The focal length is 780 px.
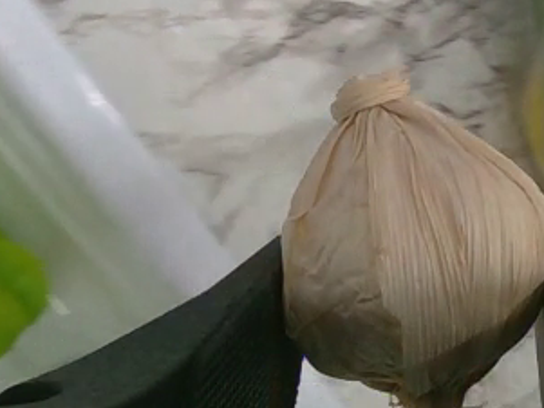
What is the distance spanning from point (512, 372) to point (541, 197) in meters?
0.32

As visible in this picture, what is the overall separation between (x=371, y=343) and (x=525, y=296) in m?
0.03

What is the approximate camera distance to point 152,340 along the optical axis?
0.320 ft

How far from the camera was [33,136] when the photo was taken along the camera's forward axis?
20.3cm

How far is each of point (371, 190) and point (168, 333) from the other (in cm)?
3.6

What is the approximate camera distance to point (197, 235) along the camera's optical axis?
0.21 metres

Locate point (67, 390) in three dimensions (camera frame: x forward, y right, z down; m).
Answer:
(0.081, -0.018, 0.017)

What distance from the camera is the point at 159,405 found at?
77 mm

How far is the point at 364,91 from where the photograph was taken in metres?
0.13

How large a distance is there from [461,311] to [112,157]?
11.3 centimetres

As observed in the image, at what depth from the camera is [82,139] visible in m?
0.20

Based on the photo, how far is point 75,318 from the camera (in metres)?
0.32

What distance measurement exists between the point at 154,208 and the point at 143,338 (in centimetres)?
10.8

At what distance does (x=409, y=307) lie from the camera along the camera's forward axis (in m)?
0.11

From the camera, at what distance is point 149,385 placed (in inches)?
3.19

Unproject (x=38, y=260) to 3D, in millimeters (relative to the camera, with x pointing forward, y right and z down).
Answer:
(299, -77, 19)

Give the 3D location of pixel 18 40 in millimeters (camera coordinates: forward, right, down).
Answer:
(193, -56, -38)

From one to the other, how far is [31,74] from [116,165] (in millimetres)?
28
